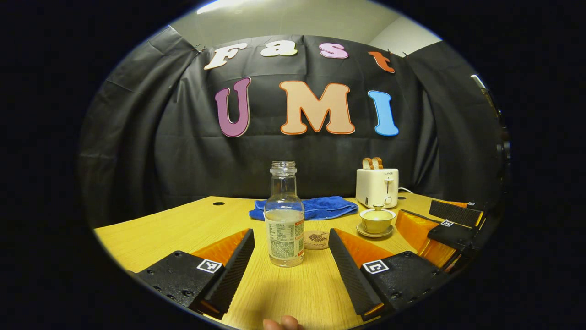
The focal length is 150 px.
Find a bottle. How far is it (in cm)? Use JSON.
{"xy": [284, 206], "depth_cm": 18.4}
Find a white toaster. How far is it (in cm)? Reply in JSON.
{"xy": [377, 181], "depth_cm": 42.6}
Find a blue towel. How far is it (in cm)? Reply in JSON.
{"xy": [324, 207], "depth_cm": 45.9}
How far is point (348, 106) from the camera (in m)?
0.60
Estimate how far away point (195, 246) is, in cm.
21.8
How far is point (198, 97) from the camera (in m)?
0.59
